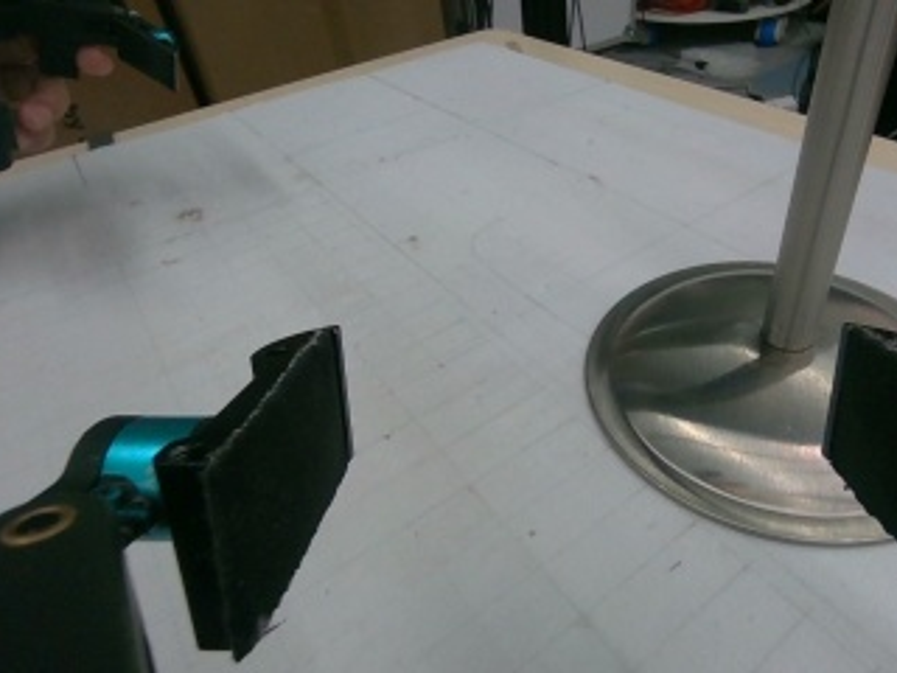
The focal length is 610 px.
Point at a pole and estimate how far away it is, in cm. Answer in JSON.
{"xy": [828, 169], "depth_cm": 18.1}
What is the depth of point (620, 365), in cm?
23.9
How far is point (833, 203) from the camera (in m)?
0.19
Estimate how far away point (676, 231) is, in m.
0.31
